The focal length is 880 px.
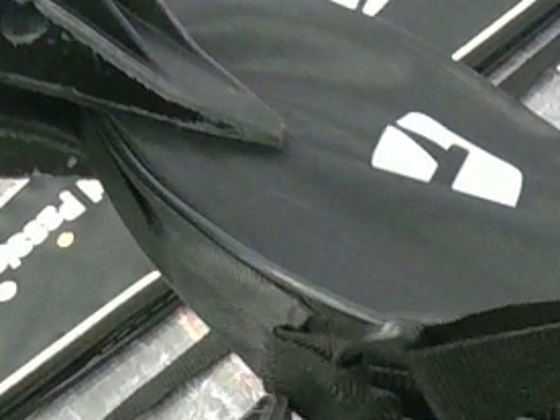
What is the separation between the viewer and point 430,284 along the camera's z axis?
16.8 cm

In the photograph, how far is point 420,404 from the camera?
137 mm

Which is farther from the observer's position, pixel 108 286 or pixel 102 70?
pixel 108 286

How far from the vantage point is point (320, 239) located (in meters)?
0.17

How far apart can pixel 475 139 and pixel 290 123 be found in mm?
56

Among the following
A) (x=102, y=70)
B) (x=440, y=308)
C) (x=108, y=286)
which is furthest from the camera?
(x=108, y=286)

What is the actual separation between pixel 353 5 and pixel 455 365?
1.344ft

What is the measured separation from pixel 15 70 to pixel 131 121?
0.088 ft

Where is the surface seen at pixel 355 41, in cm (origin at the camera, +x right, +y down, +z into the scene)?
(2.4, -5.0, 27.2)

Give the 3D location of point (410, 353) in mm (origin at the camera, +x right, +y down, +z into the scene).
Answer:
(20, 22, 132)

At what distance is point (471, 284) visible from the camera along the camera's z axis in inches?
6.73

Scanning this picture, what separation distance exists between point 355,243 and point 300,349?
35 mm

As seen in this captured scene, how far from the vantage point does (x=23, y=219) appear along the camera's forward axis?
0.49 meters

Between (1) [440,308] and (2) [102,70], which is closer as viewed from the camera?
(1) [440,308]

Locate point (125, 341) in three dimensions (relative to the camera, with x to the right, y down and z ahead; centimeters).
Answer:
(-7.1, 6.2, 42.0)

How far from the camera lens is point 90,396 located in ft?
1.36

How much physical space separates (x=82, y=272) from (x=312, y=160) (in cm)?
26.1

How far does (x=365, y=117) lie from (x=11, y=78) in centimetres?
10.0

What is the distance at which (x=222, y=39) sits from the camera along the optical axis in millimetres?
251

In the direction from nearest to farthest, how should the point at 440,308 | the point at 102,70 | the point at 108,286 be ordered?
the point at 440,308 < the point at 102,70 < the point at 108,286

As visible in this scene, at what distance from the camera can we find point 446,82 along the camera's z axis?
273 millimetres

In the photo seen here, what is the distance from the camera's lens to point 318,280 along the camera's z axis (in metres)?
0.16
